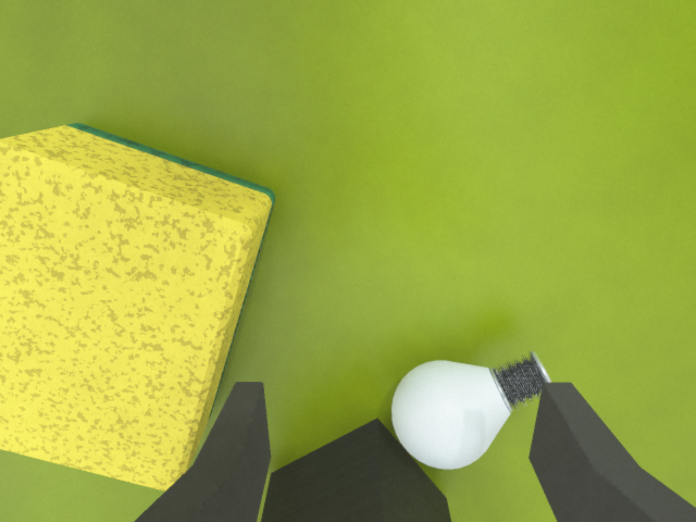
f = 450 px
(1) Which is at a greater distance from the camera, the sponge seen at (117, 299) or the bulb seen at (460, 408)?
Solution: the bulb
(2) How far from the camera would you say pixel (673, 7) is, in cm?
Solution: 12.9 cm
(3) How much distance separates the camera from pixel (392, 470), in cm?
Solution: 17.4 cm
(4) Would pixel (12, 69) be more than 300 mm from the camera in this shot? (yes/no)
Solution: no
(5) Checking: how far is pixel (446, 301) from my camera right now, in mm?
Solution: 169 mm
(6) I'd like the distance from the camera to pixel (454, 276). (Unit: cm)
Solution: 16.4 cm
